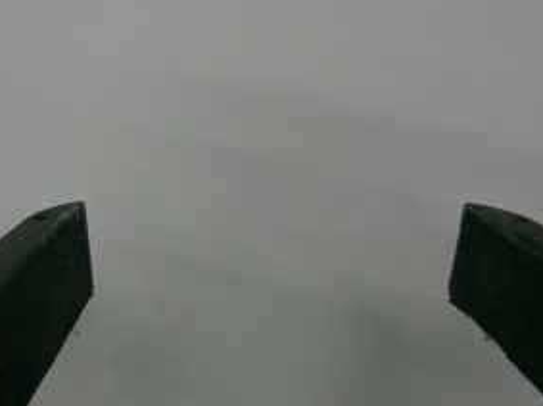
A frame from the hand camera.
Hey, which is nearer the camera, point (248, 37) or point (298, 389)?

Point (298, 389)

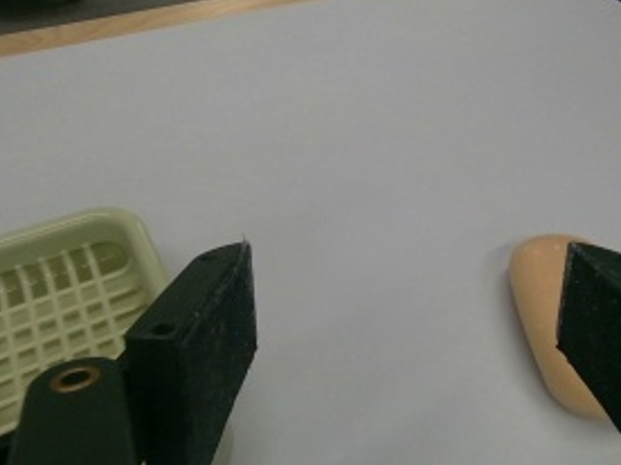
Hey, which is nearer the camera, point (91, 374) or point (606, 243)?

Point (91, 374)

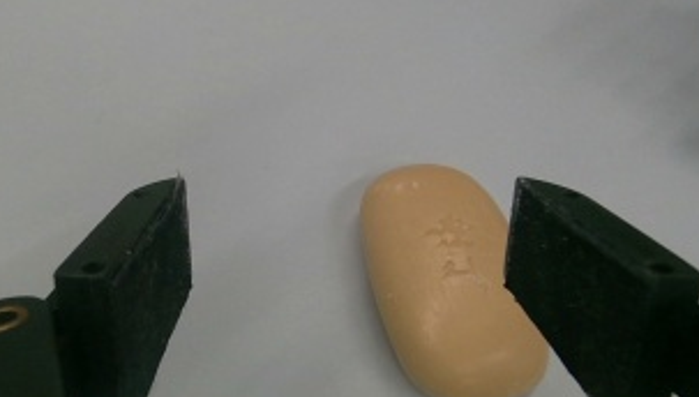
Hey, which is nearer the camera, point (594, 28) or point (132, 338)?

Point (132, 338)

